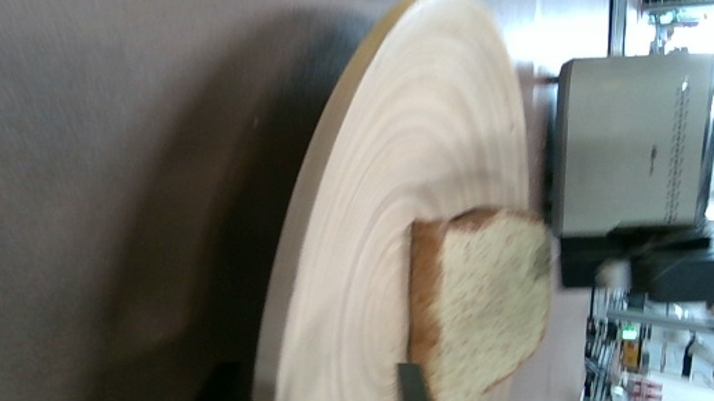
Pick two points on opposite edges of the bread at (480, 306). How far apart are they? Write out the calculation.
Physical size ≈ 11.0 cm
Endpoints: (480, 210), (480, 394)
Size in pixels = 394 − 210 = 184 px
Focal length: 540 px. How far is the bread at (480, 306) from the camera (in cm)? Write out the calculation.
Distance = focal length × physical size / size in pixels = 540 × 11.0 / 184 = 32.3 cm
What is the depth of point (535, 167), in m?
0.628
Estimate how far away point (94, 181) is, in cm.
13.4
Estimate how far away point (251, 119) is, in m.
0.185
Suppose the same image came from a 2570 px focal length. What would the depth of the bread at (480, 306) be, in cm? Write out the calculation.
Distance = focal length × physical size / size in pixels = 2570 × 11.0 / 184 = 153.6 cm
